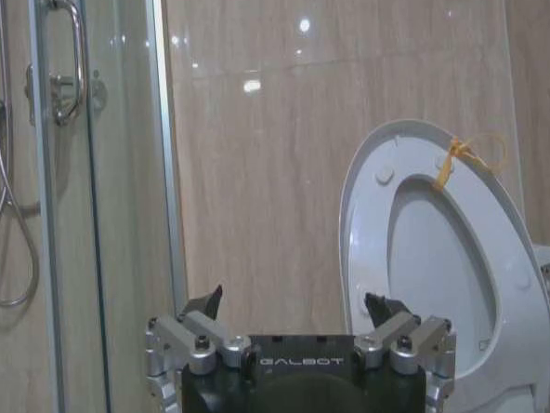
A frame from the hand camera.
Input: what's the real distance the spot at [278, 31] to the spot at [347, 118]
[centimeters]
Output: Somewhere around 29.5 centimeters.
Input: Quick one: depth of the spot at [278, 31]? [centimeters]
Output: Somewhere near 92.9 centimeters.
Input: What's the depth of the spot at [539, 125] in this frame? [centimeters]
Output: Approximately 87.9 centimeters.
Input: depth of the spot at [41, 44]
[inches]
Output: I'd estimate 18.7 inches.
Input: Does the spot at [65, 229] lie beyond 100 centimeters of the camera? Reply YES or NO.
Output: NO
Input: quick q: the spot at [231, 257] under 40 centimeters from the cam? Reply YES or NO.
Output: NO
